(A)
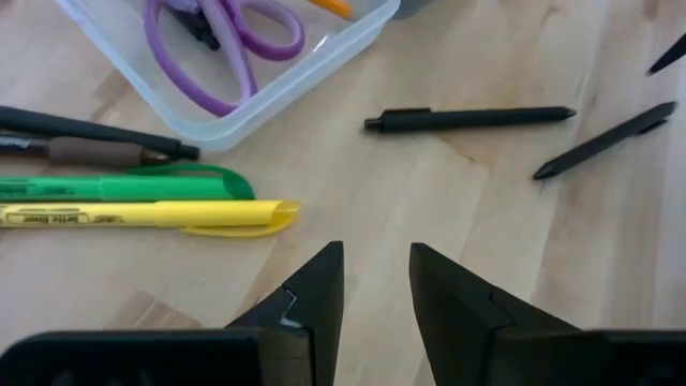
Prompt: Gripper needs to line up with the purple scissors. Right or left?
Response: left

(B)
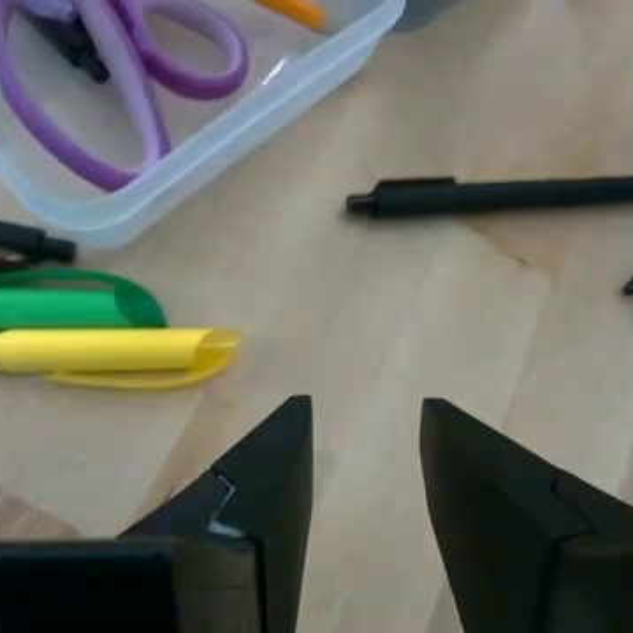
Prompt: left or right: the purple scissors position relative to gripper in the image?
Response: left

